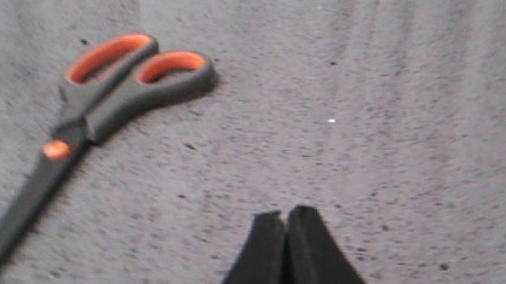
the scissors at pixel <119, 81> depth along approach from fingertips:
20.4 cm
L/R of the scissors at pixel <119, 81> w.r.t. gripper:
Left
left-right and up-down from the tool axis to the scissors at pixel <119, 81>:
Left by 8.9 cm and down by 3.5 cm
